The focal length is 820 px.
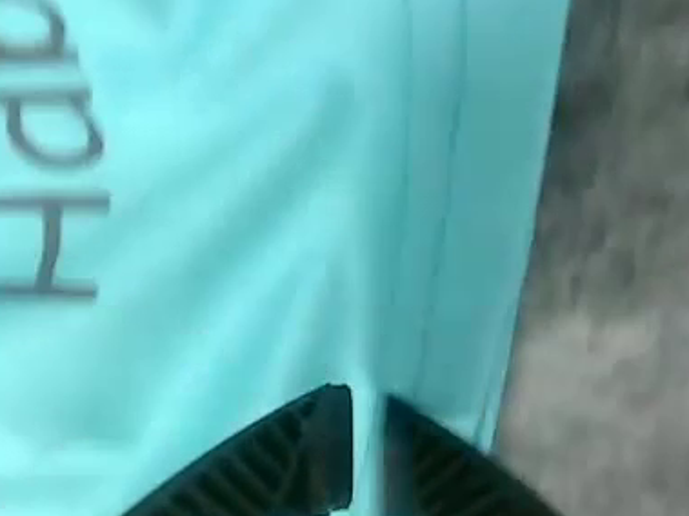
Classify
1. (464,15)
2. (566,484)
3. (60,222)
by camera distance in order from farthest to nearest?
(566,484)
(60,222)
(464,15)

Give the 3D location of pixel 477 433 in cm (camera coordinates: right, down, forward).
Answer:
(2.3, 3.0, 13.8)

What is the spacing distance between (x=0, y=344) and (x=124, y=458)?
0.092 feet

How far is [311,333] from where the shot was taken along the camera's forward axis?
0.128 metres

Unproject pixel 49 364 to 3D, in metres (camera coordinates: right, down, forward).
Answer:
(-0.048, 0.018, 0.139)

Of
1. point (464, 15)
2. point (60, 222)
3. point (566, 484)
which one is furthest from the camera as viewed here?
point (566, 484)

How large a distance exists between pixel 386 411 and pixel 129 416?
4.5cm

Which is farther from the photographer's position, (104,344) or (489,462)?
(104,344)

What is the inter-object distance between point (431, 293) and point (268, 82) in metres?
0.039

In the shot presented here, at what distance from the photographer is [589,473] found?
0.146 meters

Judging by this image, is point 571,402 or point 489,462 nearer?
point 489,462

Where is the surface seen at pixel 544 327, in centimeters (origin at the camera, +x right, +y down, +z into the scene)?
(3.2, 1.1, 13.0)

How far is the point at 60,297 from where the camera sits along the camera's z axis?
0.133 m

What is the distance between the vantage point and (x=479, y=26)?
10.2 cm

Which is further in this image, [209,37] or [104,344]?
[104,344]

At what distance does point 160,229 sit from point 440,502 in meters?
0.057

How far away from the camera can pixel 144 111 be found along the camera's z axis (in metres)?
0.115

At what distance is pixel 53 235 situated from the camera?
127 millimetres

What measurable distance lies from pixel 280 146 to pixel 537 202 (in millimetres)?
37

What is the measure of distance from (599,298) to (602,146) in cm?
2.6

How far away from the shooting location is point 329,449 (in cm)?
11.9

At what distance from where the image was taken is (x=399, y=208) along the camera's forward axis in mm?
117

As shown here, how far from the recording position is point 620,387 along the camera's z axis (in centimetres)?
13.4
